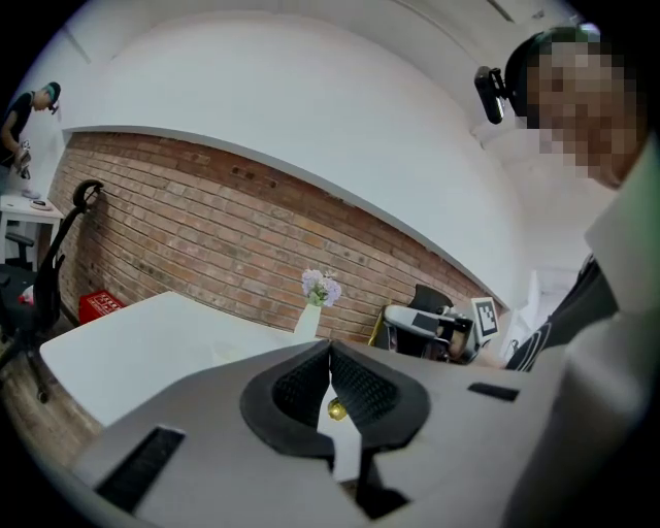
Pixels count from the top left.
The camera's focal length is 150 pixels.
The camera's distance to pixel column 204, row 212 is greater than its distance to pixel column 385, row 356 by 497 mm.
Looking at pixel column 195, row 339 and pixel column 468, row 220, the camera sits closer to pixel column 195, row 339.
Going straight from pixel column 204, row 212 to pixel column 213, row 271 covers 273 mm.
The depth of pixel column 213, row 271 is 604 mm.
